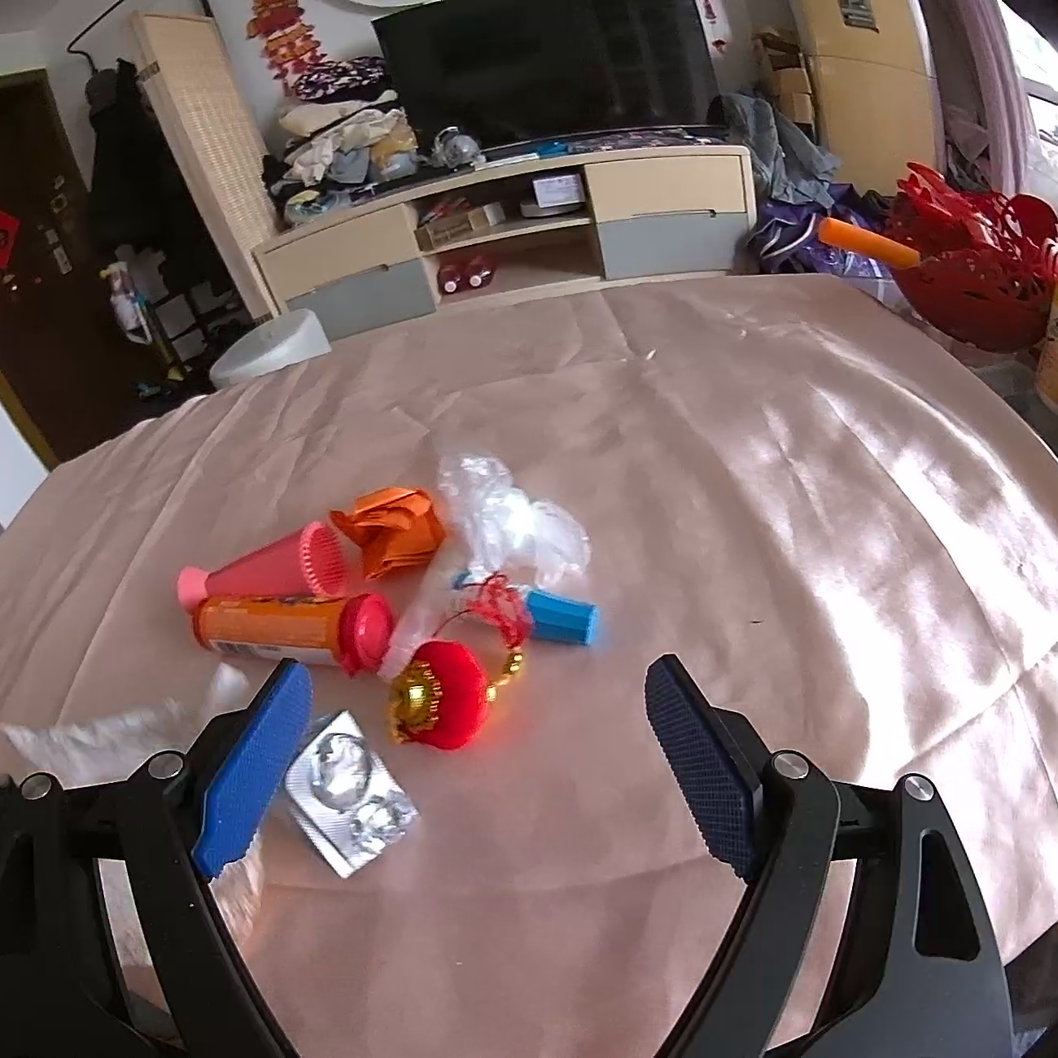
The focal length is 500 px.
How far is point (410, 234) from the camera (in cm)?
123.5
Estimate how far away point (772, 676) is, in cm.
14.4
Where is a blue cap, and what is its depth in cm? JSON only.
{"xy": [558, 618], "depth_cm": 17.4}
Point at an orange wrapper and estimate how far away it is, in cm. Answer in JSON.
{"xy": [395, 526], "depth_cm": 21.9}
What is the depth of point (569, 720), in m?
0.158
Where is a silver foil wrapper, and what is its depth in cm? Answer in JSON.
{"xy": [346, 802], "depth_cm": 13.4}
